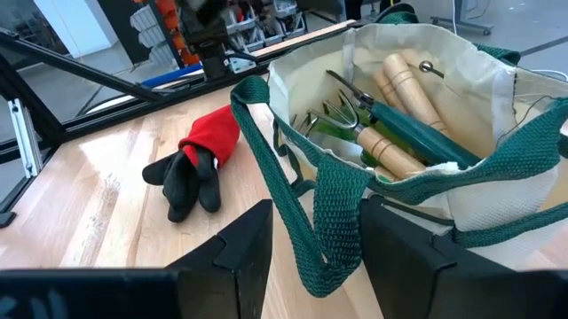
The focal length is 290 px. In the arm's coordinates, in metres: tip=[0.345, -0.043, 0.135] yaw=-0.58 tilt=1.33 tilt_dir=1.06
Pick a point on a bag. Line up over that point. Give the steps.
Bag: at (480, 191)
Spot straight below the gripper: (315, 215)
Gap right in the image ≈ 0.065 m
Gap up in the image ≈ 0.008 m
Image right, in the arm's axes = (cos(yaw), sin(yaw)) = (cos(-0.58), sin(-0.58)) = (0.836, -0.548)
Image up, in the arm's axes = (-sin(yaw), cos(yaw)) = (0.548, 0.836)
Move = gap right × image right + gap up × image up = 0.065 × (0.836, -0.548) + 0.008 × (0.548, 0.836) = (0.059, -0.029) m
Target = tip + move = (0.345, -0.043) + (0.059, -0.029) = (0.404, -0.072) m
Length of the move = √(0.059² + (-0.029)²) = 0.066 m
Already lined up (within 0.02 m)? 0.066 ≥ 0.02, so no
